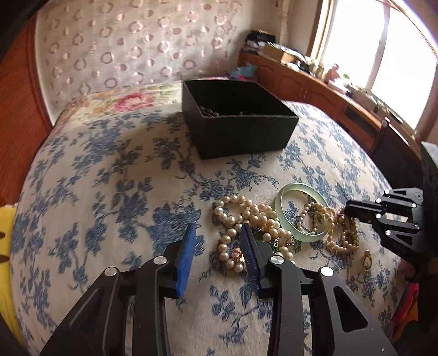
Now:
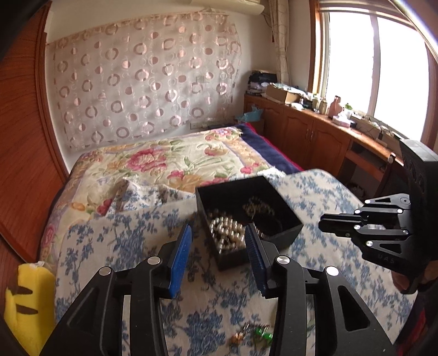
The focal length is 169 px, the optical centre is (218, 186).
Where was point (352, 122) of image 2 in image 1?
[348, 91]
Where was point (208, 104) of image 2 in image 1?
[201, 57]
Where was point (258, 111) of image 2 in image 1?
[252, 67]
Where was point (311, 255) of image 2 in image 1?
[307, 163]
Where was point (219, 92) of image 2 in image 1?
[214, 47]
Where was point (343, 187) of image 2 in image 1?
[336, 124]
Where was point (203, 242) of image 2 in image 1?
[186, 134]
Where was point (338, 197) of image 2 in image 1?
[331, 129]
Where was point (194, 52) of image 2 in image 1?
[192, 7]
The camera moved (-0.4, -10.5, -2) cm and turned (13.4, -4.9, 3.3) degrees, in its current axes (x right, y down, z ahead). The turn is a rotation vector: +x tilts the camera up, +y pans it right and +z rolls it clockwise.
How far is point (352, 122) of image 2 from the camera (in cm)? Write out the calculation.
Match in image 1: (348, 91)
Lens distortion: too large to triangulate
Depth by eye ≈ 108.8 cm
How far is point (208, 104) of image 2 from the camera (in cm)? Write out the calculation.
Match in image 1: (201, 57)
Lens distortion: too large to triangulate
Depth by eye ≈ 190.3 cm
